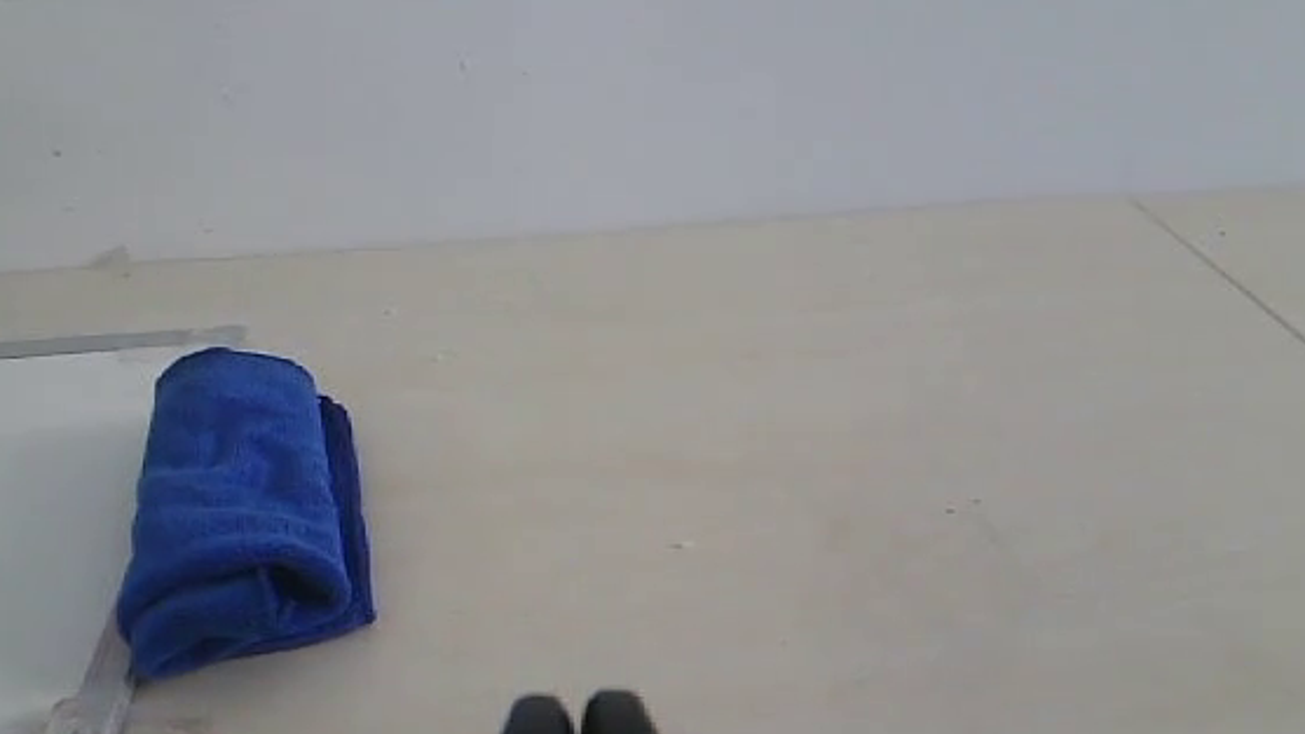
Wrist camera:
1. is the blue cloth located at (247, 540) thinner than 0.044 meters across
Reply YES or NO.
NO.
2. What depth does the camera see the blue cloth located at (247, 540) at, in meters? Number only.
0.384
